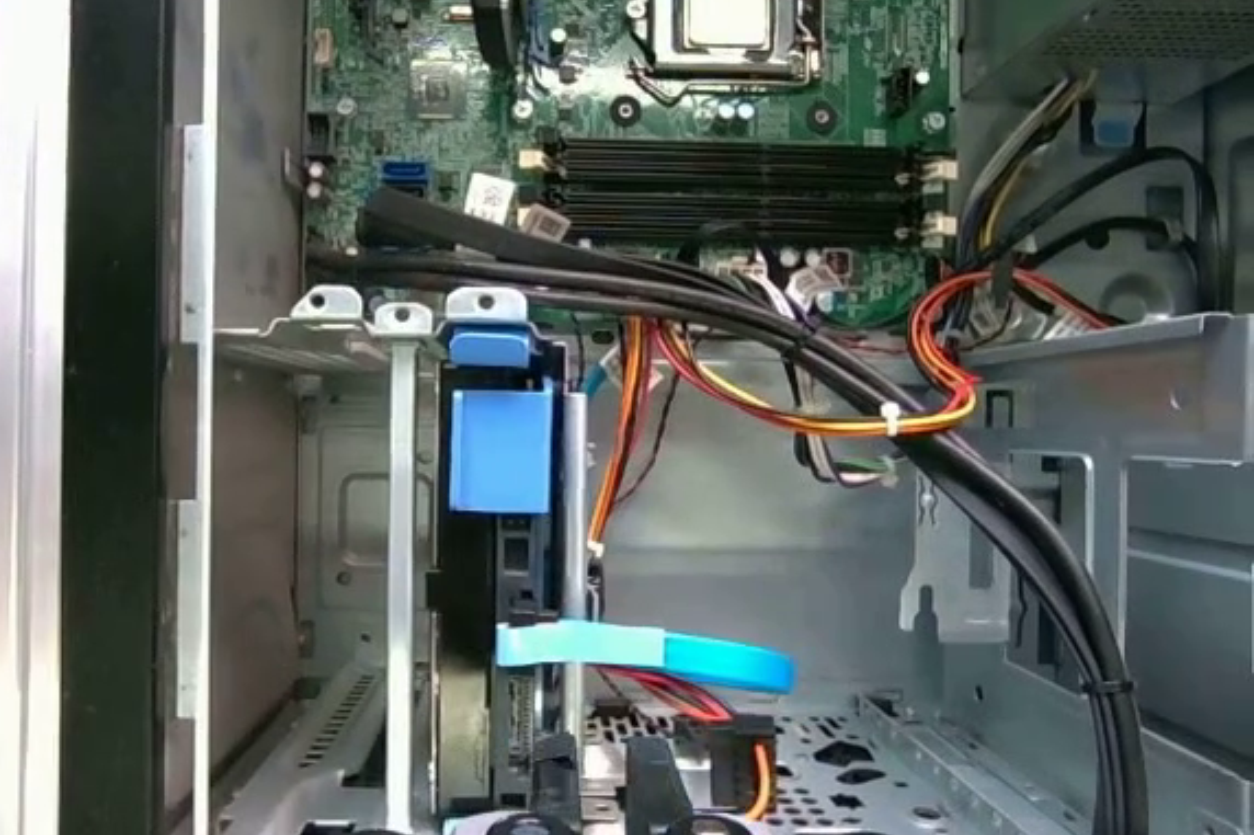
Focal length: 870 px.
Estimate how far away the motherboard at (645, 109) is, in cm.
33.2
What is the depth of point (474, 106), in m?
0.33
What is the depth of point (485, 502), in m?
0.18
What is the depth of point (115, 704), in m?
0.17
